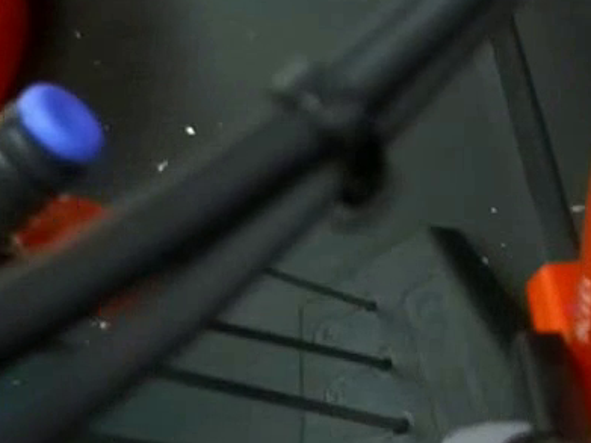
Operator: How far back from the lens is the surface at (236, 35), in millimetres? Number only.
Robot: 403
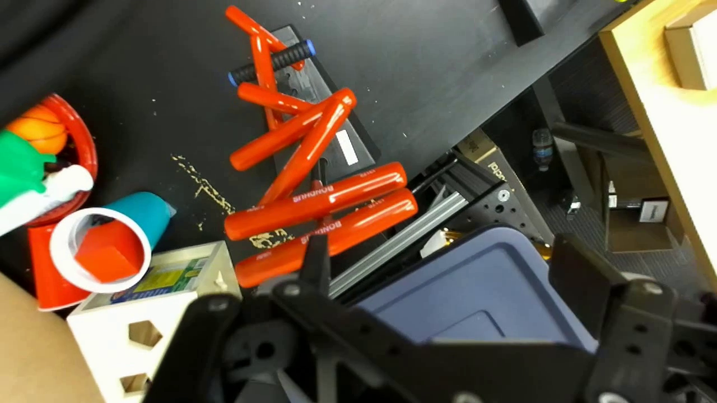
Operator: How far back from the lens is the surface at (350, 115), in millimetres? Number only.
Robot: 520
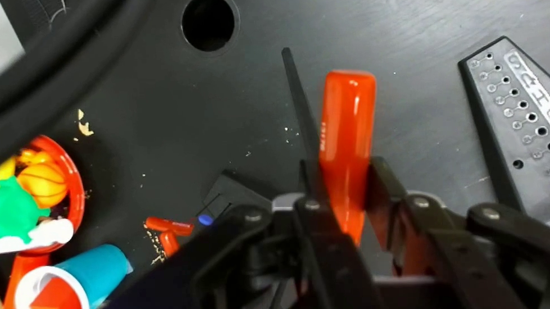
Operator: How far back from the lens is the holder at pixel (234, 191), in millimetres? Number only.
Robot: 551
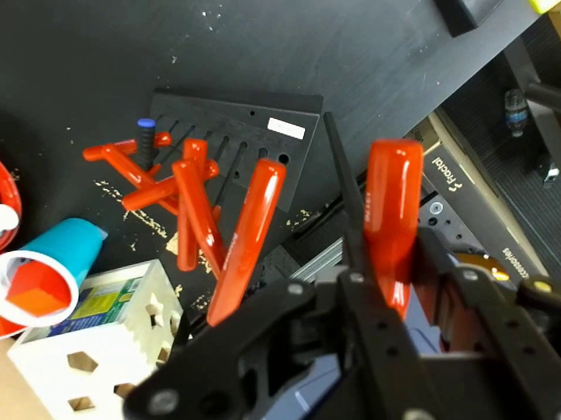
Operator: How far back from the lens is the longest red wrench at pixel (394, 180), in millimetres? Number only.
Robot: 158
